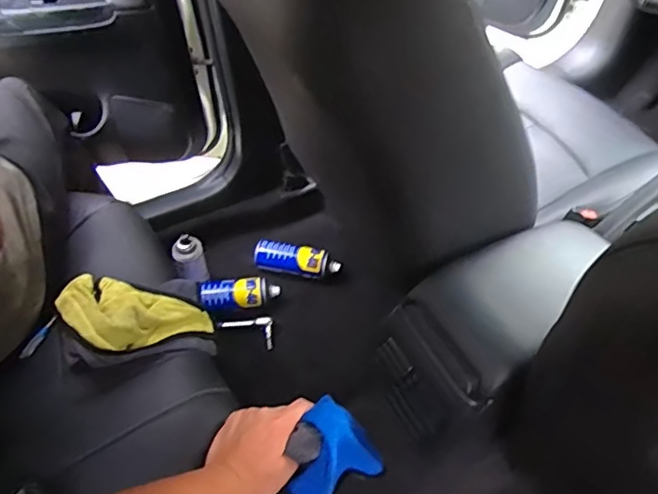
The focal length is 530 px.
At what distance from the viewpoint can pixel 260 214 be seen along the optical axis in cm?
129.0

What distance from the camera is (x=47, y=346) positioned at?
2.509 ft

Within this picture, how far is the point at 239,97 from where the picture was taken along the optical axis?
109.4cm

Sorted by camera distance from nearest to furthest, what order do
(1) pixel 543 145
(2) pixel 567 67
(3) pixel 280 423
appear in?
1. (3) pixel 280 423
2. (1) pixel 543 145
3. (2) pixel 567 67

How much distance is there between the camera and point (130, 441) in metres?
0.651

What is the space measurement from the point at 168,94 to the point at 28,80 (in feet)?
0.879

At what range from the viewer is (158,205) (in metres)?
1.201

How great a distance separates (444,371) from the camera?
646 millimetres

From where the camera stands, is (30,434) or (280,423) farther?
(30,434)

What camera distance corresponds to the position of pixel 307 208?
131.4 centimetres

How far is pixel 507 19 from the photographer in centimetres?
165.9

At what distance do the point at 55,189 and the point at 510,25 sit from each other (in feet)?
4.693

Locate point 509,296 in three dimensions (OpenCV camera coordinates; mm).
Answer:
(213, 59, 633)

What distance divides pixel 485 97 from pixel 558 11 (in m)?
1.265

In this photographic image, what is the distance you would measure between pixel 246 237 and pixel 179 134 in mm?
289

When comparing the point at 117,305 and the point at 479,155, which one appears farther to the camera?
the point at 117,305

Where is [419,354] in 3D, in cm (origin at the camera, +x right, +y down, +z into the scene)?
(11.5, 13.6, 67.6)

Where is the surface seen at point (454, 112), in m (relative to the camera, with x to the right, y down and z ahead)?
(0.138, -0.148, 0.586)

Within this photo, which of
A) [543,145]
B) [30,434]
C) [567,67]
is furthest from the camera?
[567,67]

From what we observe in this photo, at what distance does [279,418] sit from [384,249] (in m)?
0.436

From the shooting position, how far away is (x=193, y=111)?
1.202 meters

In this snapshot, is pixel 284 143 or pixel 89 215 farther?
pixel 284 143

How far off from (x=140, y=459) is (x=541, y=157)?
2.774ft
